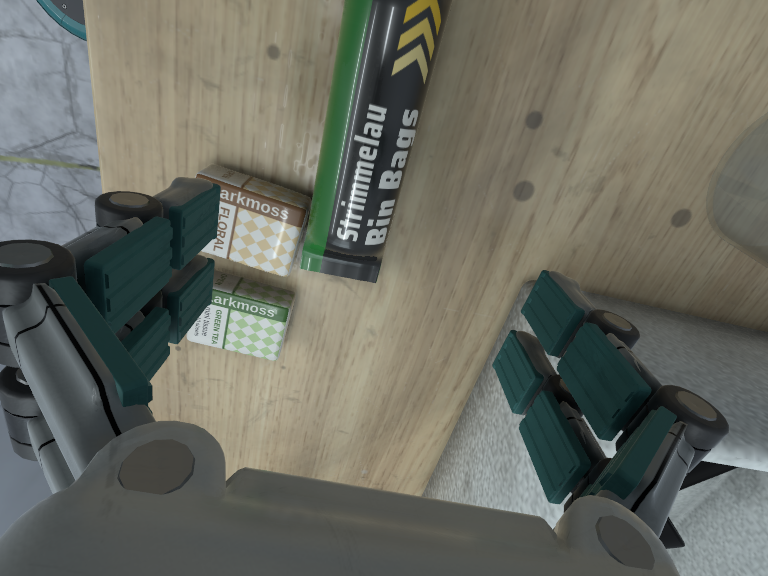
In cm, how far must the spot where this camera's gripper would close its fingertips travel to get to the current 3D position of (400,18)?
12.0

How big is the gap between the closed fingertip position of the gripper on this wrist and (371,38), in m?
0.12

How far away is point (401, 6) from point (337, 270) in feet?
0.49

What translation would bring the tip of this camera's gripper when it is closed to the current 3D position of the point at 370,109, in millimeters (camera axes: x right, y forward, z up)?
(-3, 42, 86)

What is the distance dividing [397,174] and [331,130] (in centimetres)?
4.1

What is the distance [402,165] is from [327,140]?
0.136 ft

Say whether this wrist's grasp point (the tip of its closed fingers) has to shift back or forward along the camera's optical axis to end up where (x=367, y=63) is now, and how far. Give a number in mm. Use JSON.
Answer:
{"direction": "forward", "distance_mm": 34}

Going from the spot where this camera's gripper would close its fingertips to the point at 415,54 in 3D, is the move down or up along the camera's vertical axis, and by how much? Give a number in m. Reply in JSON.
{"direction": "up", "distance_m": 0.107}

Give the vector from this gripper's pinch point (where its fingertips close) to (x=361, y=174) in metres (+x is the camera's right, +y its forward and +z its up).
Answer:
(-0.008, 0.057, 0.059)

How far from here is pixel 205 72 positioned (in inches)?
9.00

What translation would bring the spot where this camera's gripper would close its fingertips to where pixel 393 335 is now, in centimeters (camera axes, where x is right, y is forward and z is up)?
(1.2, 17.3, -3.8)

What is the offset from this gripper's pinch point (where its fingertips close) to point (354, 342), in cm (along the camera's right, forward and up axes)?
(-2.0, 17.6, -4.4)

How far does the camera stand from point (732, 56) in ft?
0.75

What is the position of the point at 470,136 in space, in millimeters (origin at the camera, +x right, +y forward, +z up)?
(54, 247, 94)

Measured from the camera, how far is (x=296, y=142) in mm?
248

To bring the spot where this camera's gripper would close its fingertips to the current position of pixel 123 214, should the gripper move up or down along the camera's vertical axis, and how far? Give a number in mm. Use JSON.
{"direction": "up", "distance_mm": 18}

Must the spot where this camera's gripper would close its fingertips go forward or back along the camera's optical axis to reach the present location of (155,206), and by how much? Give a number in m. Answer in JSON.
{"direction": "back", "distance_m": 0.045}

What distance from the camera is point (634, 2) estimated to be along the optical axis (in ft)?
0.70

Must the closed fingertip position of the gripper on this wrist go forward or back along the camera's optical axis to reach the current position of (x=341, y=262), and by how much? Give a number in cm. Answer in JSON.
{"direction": "forward", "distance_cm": 11.4}

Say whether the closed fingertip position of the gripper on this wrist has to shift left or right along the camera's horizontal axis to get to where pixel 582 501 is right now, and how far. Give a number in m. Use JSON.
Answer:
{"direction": "right", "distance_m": 0.034}
